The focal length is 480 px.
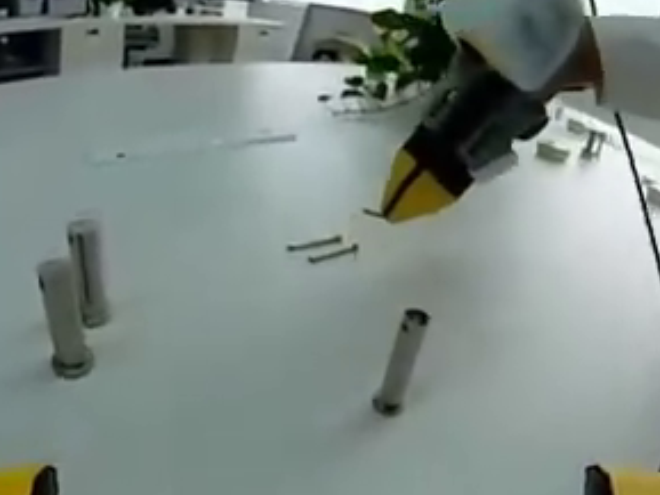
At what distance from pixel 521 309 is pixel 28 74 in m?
4.252

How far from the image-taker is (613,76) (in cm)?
26.7

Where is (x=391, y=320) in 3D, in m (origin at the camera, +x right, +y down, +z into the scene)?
(0.043, 0.051, 0.335)

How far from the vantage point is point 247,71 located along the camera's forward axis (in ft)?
3.704

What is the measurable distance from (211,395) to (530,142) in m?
0.926

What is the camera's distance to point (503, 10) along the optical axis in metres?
0.226

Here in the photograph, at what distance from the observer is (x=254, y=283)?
0.346 metres

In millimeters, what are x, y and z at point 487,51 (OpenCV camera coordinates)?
(89, -111, 246)

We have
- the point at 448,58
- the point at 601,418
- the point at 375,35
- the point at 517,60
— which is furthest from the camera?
the point at 375,35

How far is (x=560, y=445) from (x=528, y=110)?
0.673 feet

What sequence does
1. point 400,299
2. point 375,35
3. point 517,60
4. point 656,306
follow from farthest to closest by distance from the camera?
1. point 375,35
2. point 656,306
3. point 400,299
4. point 517,60

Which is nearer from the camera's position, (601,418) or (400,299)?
(601,418)

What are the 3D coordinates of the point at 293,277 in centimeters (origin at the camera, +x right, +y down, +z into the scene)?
(-2.7, 2.2, 36.1)

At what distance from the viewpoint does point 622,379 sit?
310mm

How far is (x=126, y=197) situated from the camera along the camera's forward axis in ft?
1.422

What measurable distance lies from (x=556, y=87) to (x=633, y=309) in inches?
10.50

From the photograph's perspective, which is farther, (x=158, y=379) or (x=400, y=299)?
(x=400, y=299)

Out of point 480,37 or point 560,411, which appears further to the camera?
point 560,411

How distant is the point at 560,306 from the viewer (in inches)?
15.22

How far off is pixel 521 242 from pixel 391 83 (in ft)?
1.707

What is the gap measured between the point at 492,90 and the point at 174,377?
265 millimetres

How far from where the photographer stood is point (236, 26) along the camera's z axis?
307.9cm

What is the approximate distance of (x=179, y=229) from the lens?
0.397m
